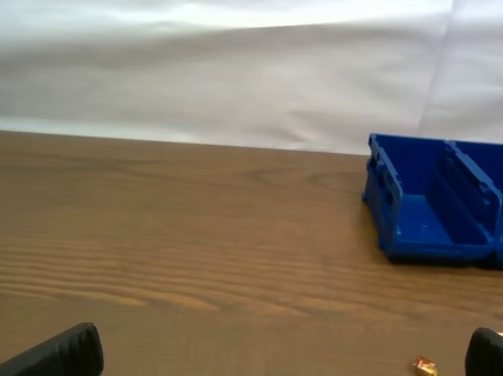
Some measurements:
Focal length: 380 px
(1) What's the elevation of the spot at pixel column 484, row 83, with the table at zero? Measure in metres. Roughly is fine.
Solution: 0.13 meters
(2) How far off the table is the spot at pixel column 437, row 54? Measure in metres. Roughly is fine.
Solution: 0.16 meters
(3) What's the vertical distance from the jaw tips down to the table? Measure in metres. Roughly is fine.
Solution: 0.16 meters
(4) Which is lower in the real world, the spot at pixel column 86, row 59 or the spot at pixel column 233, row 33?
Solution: The spot at pixel column 86, row 59
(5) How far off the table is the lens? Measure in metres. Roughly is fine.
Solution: 0.25 meters
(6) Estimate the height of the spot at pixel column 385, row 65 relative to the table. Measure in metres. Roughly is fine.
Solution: 0.14 meters
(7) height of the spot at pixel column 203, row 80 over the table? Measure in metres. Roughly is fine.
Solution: 0.10 meters
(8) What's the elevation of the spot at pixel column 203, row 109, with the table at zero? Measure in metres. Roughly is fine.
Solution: 0.06 meters
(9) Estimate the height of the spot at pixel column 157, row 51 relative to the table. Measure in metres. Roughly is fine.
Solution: 0.14 meters
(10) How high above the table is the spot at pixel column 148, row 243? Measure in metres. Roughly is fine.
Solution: 0.00 meters
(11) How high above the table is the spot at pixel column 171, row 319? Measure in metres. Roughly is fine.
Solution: 0.00 meters
